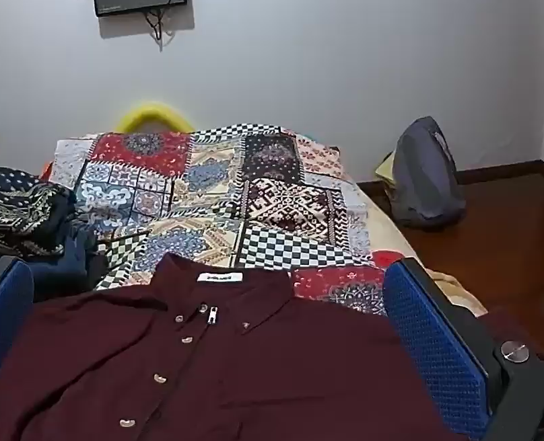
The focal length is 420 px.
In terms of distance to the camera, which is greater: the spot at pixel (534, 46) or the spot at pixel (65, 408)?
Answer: the spot at pixel (534, 46)
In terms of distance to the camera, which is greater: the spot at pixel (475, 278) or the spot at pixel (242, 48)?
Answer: the spot at pixel (242, 48)
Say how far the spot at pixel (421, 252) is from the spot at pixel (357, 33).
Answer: 0.94 m
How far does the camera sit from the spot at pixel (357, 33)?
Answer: 1.62 m
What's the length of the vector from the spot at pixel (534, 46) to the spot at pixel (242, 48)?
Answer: 1.52 m
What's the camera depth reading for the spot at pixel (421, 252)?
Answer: 1.57 m
